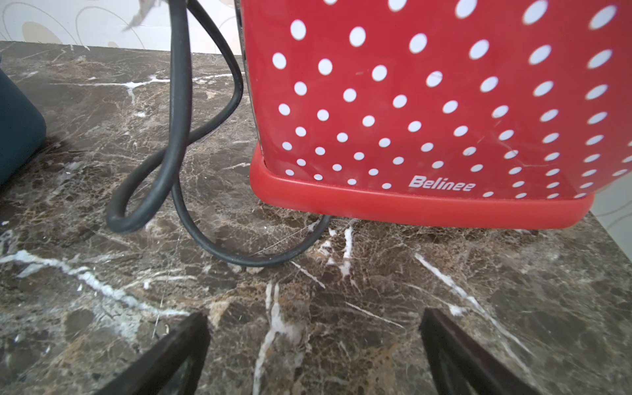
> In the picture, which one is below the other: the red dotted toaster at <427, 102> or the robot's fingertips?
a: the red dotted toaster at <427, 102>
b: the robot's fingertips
b
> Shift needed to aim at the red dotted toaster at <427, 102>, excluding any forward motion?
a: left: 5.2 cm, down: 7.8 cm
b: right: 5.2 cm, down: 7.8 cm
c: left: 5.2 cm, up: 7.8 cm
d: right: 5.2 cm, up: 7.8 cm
d
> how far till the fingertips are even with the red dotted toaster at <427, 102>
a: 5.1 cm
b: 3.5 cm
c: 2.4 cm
a
